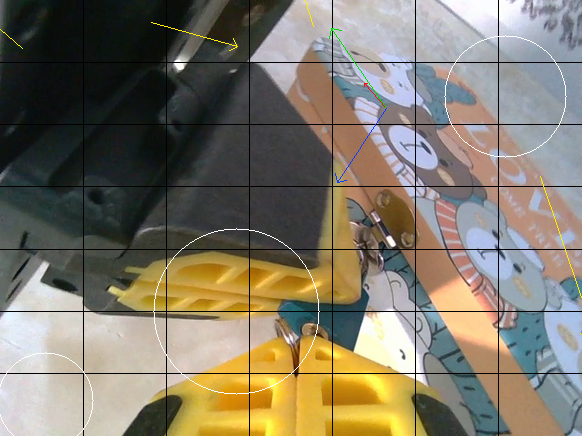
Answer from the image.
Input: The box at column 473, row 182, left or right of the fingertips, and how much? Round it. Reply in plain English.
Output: Best guess: 8 centimetres right.
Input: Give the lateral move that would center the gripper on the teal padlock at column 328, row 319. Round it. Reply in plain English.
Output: 1 centimetre right, roughly.
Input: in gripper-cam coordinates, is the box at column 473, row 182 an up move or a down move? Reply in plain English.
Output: Up from the camera's view.
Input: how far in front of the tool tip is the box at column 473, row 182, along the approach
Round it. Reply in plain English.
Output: Still 8 centimetres.
